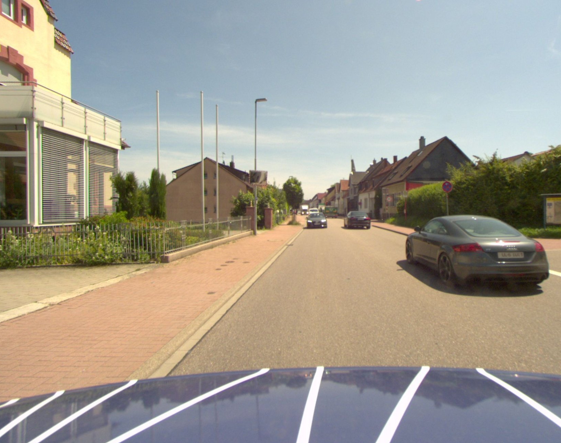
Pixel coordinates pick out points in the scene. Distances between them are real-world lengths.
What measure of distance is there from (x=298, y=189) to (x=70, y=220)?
21.4m

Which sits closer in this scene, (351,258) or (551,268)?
(551,268)

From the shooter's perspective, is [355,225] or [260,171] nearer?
[260,171]

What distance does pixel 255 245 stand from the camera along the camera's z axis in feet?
47.3

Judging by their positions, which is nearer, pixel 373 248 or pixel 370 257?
pixel 370 257

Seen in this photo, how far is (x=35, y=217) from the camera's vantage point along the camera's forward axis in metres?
11.1

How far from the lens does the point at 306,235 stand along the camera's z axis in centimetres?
2047

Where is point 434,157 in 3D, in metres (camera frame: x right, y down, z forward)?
(17.36, -7.14, 32.55)

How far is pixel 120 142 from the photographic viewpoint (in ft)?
49.3

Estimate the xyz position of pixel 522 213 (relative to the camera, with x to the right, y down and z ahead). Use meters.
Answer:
(12.12, -0.40, 14.00)

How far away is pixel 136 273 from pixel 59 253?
3.08m

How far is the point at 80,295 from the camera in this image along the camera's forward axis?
6714mm

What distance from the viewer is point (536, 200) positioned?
13425 millimetres

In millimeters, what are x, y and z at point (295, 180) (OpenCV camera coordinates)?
(1913, -4386, 33350)

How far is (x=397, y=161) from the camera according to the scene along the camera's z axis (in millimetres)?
48437

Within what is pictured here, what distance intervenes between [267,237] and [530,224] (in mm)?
13965

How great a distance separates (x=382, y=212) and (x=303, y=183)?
640 inches

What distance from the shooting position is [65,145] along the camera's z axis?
1339 centimetres

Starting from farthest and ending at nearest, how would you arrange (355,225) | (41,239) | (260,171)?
1. (355,225)
2. (260,171)
3. (41,239)

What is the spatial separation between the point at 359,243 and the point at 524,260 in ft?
35.2

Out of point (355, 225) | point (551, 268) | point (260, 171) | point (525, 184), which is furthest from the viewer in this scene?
point (355, 225)

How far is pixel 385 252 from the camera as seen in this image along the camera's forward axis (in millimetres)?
11491

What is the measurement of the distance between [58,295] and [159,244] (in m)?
3.17
